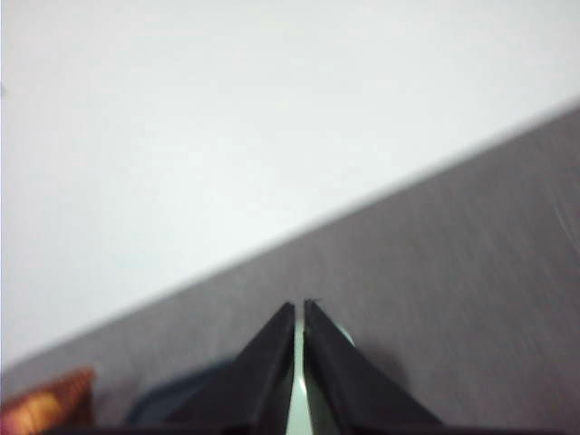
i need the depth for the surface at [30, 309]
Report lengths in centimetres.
89.3cm

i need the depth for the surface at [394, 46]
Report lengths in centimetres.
64.9cm

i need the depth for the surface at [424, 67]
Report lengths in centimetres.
65.5cm

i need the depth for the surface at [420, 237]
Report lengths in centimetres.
50.7cm

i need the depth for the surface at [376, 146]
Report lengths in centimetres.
70.7cm

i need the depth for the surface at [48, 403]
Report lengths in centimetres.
46.8cm

